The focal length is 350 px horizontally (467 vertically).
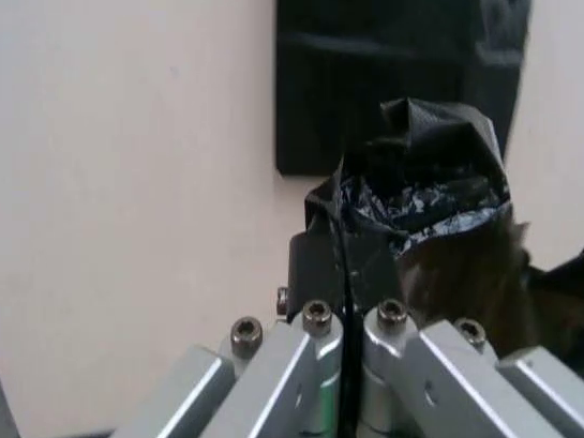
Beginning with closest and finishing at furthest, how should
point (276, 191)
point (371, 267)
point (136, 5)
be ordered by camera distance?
point (371, 267), point (136, 5), point (276, 191)

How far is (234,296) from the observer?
50.5cm

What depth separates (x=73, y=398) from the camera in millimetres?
529

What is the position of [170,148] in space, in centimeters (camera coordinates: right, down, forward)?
(-14.3, -6.3, 41.5)

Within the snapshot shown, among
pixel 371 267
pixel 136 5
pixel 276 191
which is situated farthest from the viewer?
pixel 276 191

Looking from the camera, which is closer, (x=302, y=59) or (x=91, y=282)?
(x=302, y=59)

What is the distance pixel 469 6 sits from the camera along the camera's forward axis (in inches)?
14.43

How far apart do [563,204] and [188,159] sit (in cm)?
56.5

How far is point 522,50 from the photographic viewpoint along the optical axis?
39.8cm

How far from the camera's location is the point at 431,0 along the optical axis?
14.16 inches

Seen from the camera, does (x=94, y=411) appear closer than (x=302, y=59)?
No

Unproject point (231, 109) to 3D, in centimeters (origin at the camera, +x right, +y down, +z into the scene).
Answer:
(-7.0, -9.6, 40.9)

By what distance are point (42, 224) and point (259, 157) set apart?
10.63 inches

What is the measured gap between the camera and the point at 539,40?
0.43 m

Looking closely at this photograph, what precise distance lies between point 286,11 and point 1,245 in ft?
1.31

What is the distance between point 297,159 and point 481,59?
22.6cm

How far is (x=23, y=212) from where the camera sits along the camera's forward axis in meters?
0.41

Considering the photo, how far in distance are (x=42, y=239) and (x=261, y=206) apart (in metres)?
0.27

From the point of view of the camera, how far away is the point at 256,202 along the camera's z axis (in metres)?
0.46

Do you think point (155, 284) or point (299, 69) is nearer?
point (299, 69)

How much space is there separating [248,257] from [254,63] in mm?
195

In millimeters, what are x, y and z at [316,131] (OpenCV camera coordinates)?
(28, -75, 398)

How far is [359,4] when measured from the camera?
355mm
